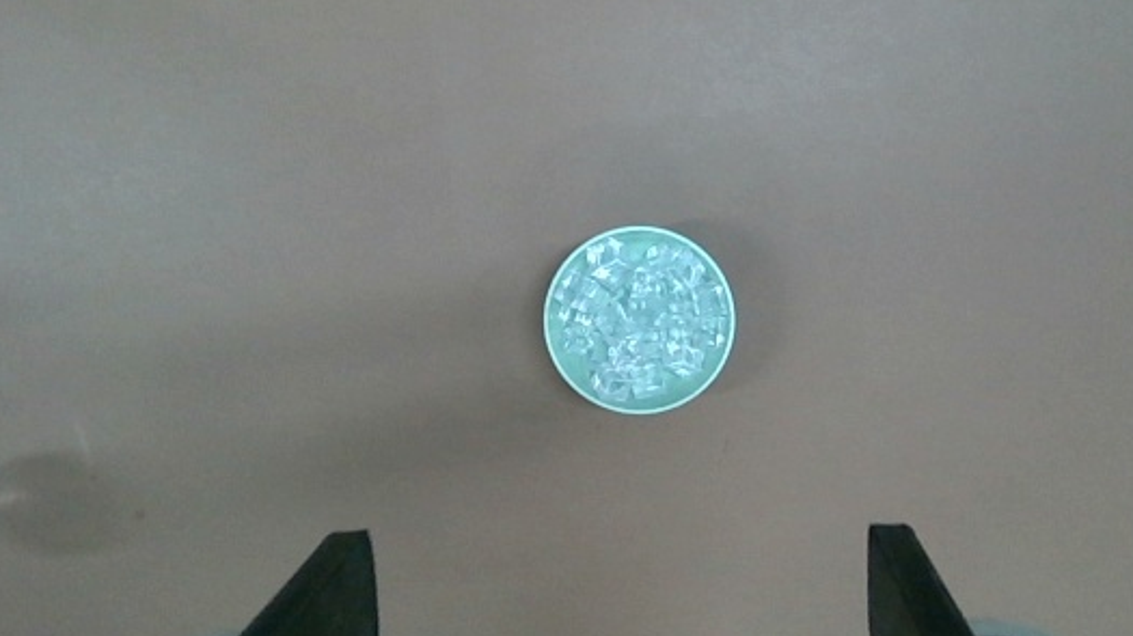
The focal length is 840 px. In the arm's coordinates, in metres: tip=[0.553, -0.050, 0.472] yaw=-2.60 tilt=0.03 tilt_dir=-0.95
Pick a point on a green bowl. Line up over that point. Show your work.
Green bowl: at (680, 384)
Where the gripper would land: (659, 269)
Gap right in the image ≈ 0.014 m
Gap up in the image ≈ -0.082 m
Image right, in the arm's axes = (cos(yaw), sin(yaw)) = (cos(-2.60), sin(-2.60)) = (-0.857, -0.516)
Image up, in the arm's axes = (-sin(yaw), cos(yaw)) = (0.516, -0.857)
Move = gap right × image right + gap up × image up = 0.014 × (-0.857, -0.516) + (-0.082) × (0.516, -0.857) = (-0.054, 0.063) m
Goal = tip + move = (0.553, -0.050) + (-0.054, 0.063) = (0.499, 0.013) m
Distance to move = √((-0.054)² + 0.063²) = 0.083 m
Already lined up (within 0.02 m)? 0.083 ≥ 0.02, so no
